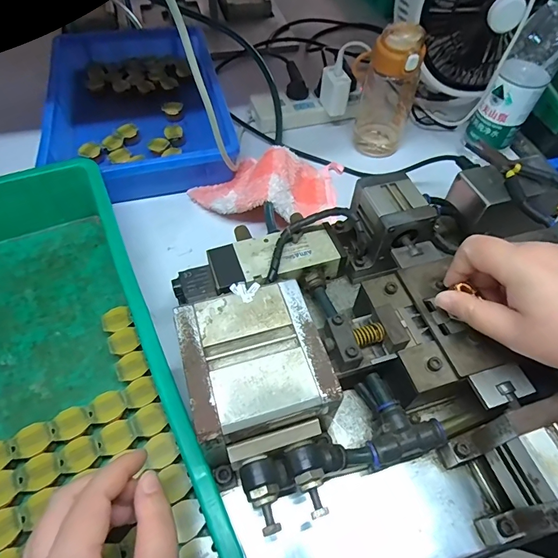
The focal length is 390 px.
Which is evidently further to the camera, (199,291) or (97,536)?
(199,291)

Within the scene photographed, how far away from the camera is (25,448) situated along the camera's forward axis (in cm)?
32.1

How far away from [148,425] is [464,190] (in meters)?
0.389

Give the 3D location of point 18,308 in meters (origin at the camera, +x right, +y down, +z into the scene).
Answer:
(-0.276, 0.031, 0.414)

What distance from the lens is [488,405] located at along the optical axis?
0.274 meters

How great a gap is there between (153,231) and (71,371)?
19.3 centimetres

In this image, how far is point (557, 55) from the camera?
1.545ft

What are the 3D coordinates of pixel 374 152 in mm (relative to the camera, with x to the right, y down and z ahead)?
(147, -192, 596)

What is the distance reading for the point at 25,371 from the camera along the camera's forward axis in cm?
37.8

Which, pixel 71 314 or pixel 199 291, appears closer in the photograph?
pixel 199 291

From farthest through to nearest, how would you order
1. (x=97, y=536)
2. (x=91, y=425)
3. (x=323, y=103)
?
(x=323, y=103) → (x=91, y=425) → (x=97, y=536)

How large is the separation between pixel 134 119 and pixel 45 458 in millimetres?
501

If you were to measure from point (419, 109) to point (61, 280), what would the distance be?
56.8 centimetres

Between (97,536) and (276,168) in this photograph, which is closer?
(97,536)

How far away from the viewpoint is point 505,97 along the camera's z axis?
0.485m

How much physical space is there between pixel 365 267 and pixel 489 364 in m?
0.139

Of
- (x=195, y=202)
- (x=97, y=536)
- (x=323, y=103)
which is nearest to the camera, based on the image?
(x=97, y=536)

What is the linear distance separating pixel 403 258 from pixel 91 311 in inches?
12.71

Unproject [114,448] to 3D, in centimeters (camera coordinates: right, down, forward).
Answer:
(-13.6, 14.0, 32.3)

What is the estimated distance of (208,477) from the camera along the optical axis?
264 millimetres

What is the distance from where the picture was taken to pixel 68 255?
45.6 centimetres

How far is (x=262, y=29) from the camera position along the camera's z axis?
0.804m

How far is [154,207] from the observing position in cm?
51.4
